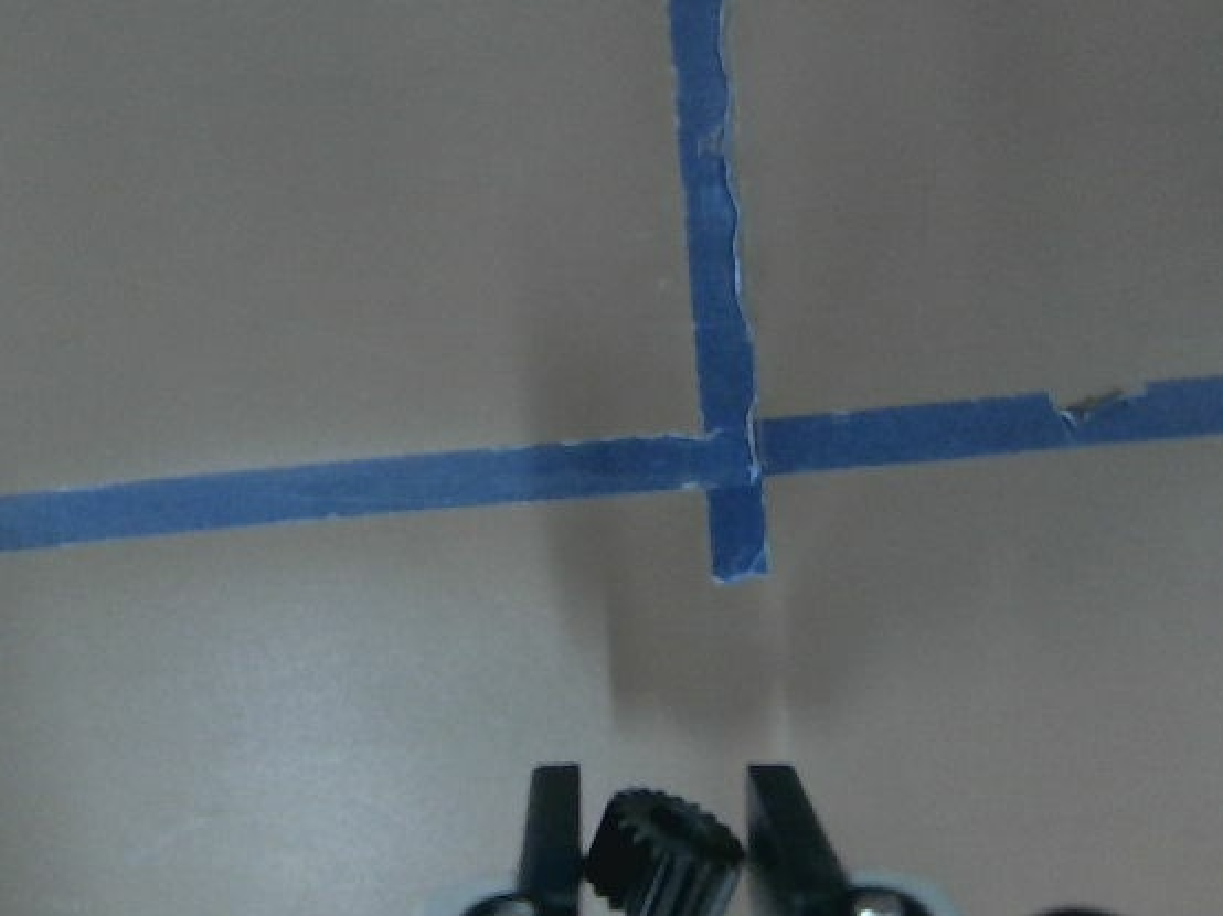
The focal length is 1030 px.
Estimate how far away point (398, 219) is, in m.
0.175
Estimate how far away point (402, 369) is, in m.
0.178
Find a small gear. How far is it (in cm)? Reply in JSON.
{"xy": [663, 861], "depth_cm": 14.3}
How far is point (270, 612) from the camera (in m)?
0.185
